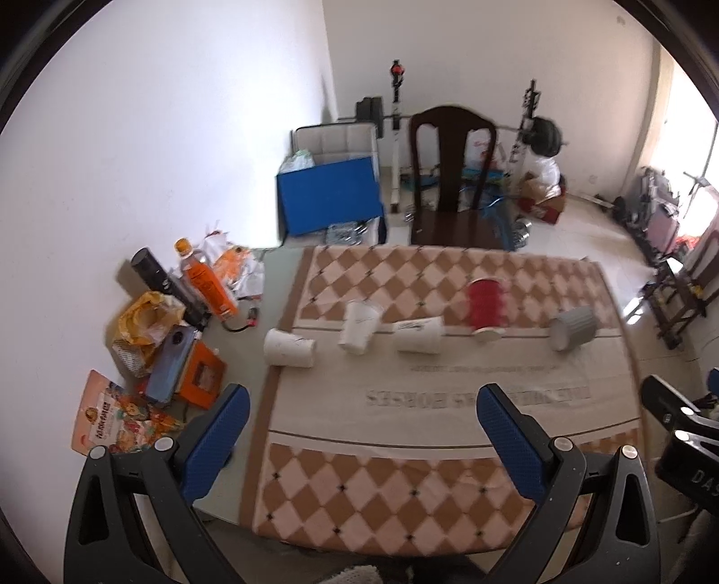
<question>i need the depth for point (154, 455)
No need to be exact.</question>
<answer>Approximately 6 cm.</answer>
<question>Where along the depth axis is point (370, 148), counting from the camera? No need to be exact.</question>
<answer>Looks like 118 cm.</answer>
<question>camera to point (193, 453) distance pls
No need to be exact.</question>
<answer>Depth: 7 cm.</answer>
